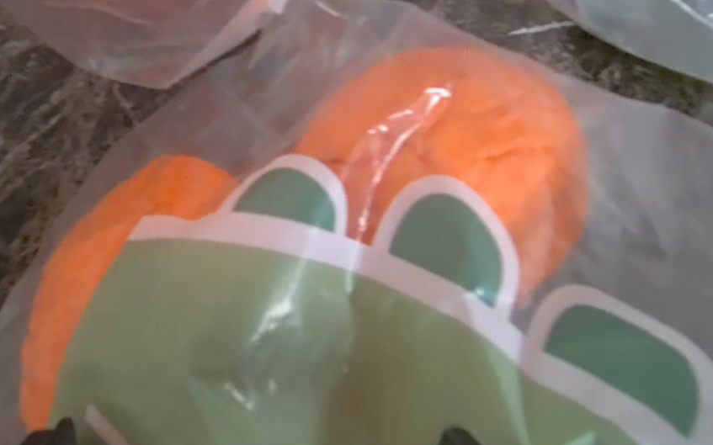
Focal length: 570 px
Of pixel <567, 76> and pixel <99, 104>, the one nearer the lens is pixel <99, 104>.
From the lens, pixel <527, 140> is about 117 mm away.
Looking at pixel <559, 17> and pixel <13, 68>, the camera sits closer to pixel <13, 68>.
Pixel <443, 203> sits 106 mm from the camera.
